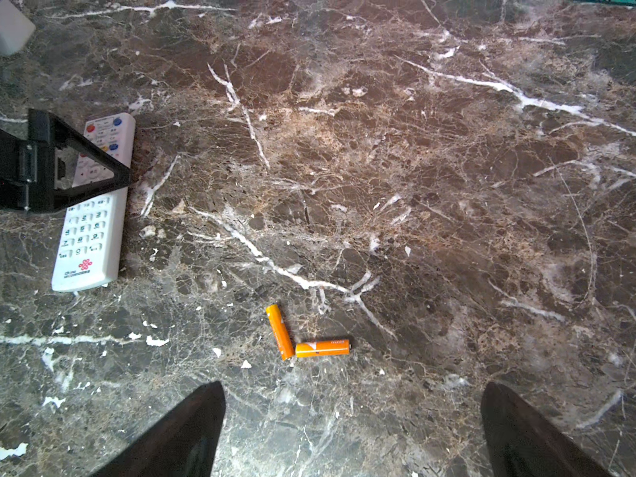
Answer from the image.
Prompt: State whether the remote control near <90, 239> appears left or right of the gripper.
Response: Left.

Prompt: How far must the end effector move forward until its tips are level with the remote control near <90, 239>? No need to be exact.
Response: 16 centimeters.

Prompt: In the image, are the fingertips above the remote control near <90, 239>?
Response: No.

